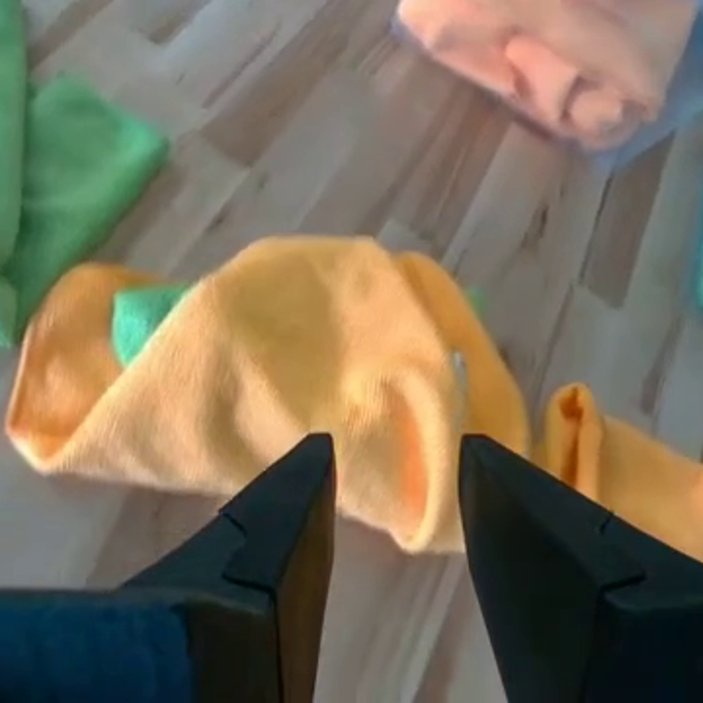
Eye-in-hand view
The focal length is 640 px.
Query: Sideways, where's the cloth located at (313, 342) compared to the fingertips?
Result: 2.7 centimeters left.
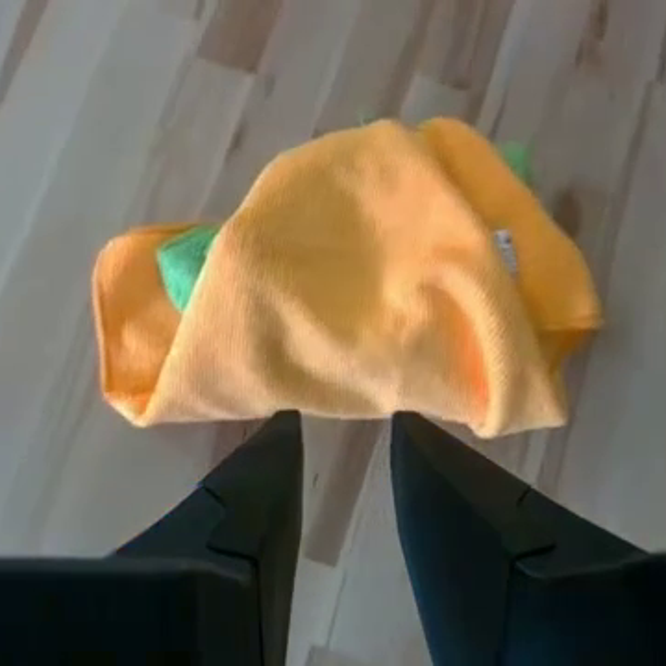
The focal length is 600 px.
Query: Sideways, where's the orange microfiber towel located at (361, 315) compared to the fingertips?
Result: 1.8 centimeters right.
